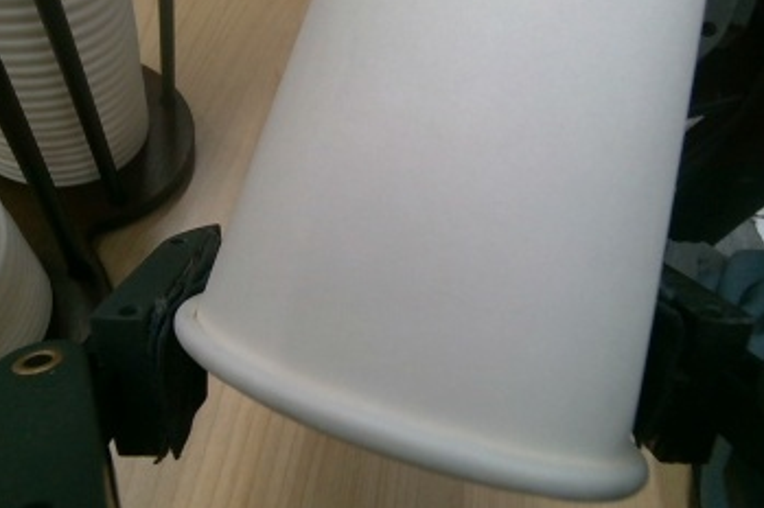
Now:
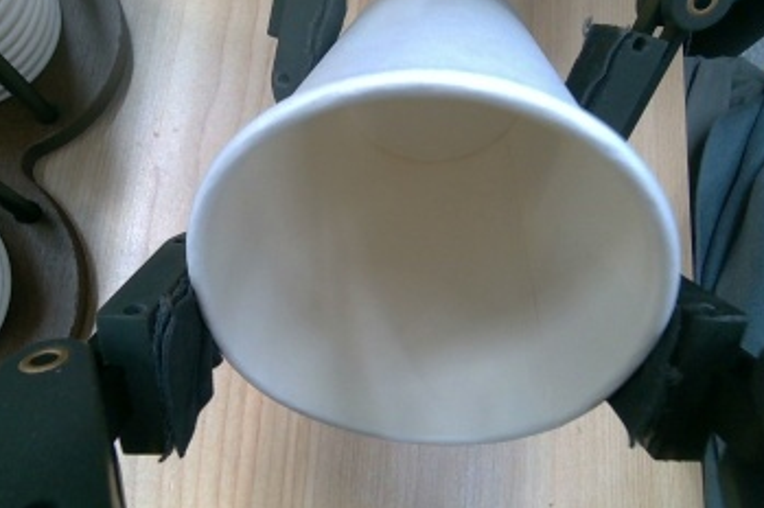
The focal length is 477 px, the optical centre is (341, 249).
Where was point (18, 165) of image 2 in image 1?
[82, 235]
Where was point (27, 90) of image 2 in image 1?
[113, 176]
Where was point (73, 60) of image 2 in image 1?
[147, 163]
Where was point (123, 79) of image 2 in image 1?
[183, 183]
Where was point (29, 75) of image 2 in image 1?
[117, 165]
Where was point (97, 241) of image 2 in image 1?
hidden
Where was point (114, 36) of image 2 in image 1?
[184, 150]
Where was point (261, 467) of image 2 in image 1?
out of view
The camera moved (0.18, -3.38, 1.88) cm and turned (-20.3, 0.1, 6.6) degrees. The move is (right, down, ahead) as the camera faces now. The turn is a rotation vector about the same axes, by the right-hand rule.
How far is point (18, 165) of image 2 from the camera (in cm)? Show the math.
Match in image 1: (82, 235)
Lens distortion: small
Without the rotation = (82, 235) rotated by (20.3, -0.1, -6.6) degrees = (54, 90)
Shift in y = 90 - 165 = -75 px
Pixels from centre = 90 - 249 = -159 px
Depth = (focal length * move down - pixels from centre * move ahead) / shift = (477 * (-3.38) - (-159) * 1.88) / (-75) = (-1612.26 - (-298.92)) / (-75) = -1313.34 / (-75) = 17.5 cm
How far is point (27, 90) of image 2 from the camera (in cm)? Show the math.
Match in image 1: (113, 176)
Lens distortion: small
Without the rotation = (113, 176) rotated by (20.3, -0.1, -6.6) degrees = (67, 17)
Shift in y = 17 - 90 = -73 px
Pixels from centre = 17 - 249 = -232 px
Depth = (focal length * move down - pixels from centre * move ahead) / shift = (477 * (-3.38) - (-232) * 1.88) / (-73) = (-1612.26 - (-436.16)) / (-73) = -1176.1 / (-73) = 16.1 cm
